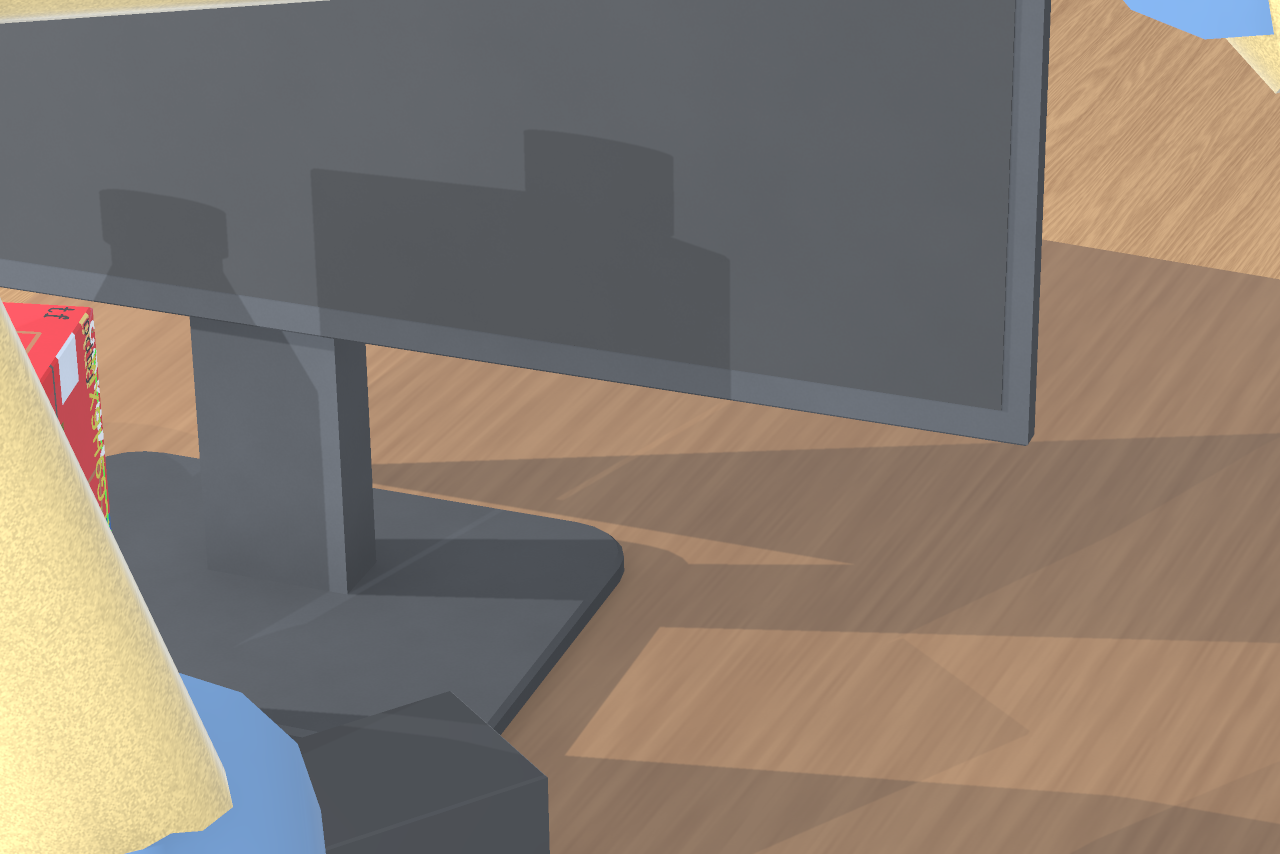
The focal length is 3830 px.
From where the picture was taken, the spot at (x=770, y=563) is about 4.6 feet away.
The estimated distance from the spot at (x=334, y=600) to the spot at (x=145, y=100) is 0.6 feet.
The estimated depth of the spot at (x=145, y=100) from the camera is 4.2 feet.
